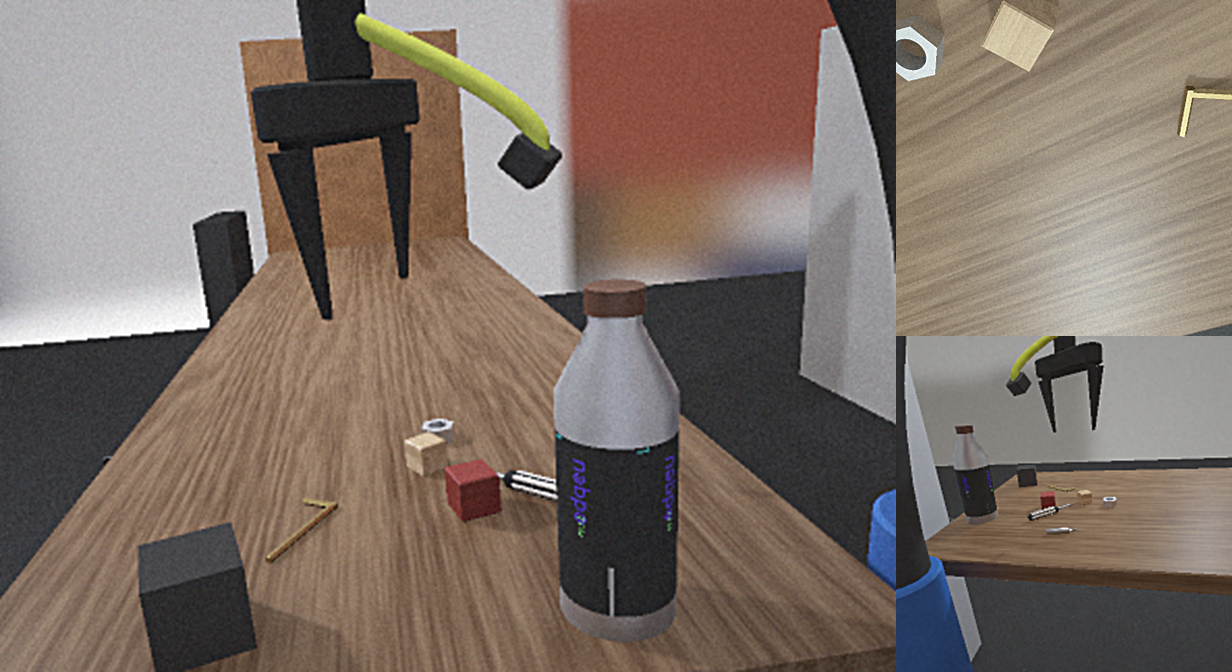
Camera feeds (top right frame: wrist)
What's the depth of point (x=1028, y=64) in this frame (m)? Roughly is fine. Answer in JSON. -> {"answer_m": 0.23}
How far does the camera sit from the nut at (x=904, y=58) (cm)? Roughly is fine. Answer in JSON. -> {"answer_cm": 26}
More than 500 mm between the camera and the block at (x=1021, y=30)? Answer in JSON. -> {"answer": false}
